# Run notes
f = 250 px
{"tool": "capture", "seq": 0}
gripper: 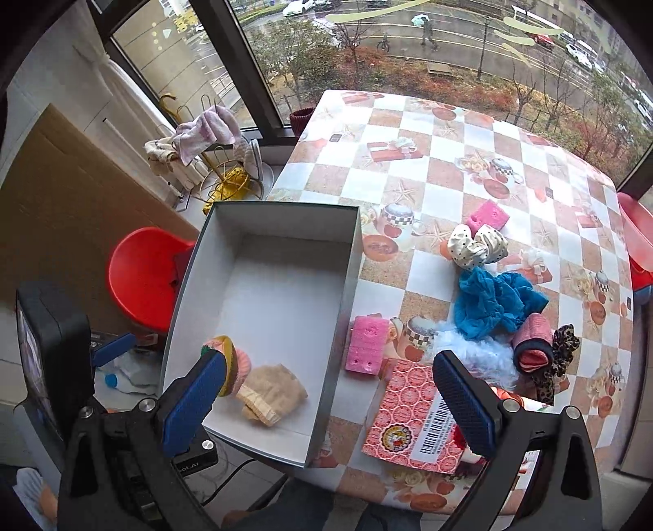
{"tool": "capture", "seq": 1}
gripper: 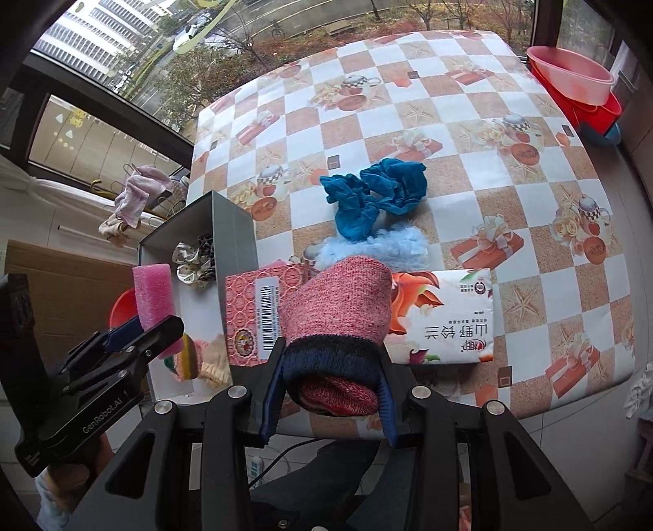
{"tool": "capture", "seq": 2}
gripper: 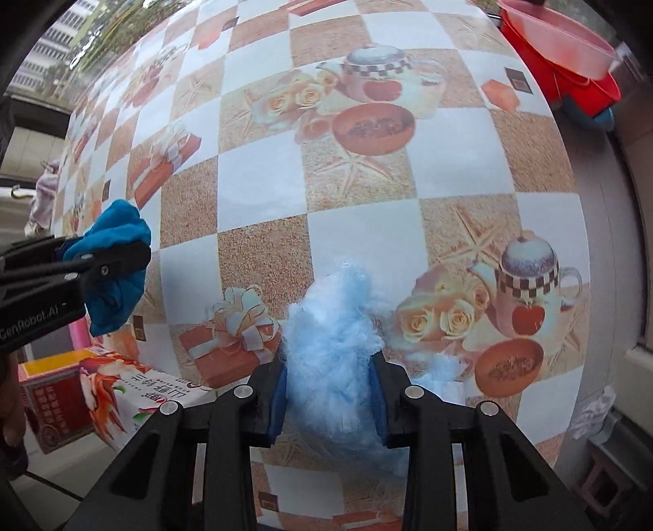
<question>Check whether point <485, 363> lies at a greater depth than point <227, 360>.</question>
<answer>No</answer>
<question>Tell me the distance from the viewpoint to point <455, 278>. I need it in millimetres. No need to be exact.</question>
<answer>113 mm</answer>
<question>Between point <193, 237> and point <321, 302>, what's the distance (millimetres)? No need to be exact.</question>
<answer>102 mm</answer>
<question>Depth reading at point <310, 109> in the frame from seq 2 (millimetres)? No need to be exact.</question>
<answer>125 mm</answer>
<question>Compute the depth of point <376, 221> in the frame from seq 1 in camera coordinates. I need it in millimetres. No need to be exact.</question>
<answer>313 mm</answer>
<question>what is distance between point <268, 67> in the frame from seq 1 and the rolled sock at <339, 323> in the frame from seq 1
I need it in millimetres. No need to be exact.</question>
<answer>2887 mm</answer>
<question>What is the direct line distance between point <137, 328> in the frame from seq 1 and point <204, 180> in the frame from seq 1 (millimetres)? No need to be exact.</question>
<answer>394 mm</answer>
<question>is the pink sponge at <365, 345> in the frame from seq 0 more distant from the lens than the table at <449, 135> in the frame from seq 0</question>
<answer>No</answer>
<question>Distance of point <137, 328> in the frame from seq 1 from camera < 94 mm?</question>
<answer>No</answer>
